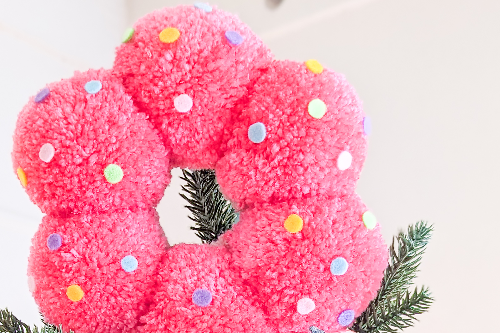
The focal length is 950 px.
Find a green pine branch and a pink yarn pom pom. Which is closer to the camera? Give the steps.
Green pine branch: at (397, 289), depth: about 54.5 cm
Pink yarn pom pom: at (309, 263), depth: about 49.2 cm
Comparison: 49.2 < 54.5
Closer: pink yarn pom pom
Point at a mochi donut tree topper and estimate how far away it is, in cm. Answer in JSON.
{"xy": [255, 170], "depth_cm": 49.4}
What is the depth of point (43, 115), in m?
0.497
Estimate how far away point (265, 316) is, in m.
0.502
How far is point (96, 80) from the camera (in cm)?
50.6
